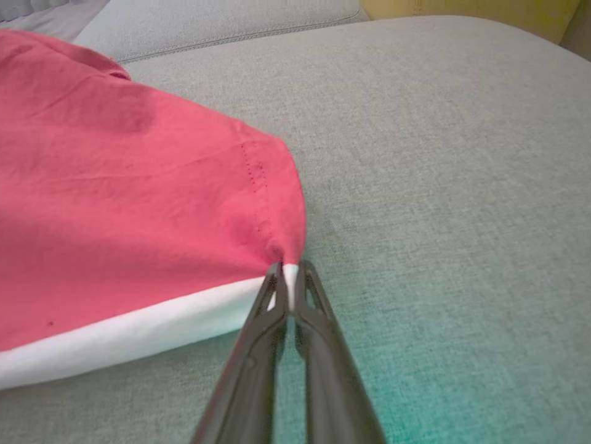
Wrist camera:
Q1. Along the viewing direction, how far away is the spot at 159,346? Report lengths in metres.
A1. Roughly 0.109 m.

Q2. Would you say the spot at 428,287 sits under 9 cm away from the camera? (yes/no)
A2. No.

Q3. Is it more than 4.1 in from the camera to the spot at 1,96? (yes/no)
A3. Yes.

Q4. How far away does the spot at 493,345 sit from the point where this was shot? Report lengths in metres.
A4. Roughly 0.109 m.

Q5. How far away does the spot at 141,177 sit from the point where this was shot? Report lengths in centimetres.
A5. Roughly 14.5 cm.

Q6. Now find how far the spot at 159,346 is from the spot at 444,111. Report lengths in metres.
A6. Roughly 0.212 m.

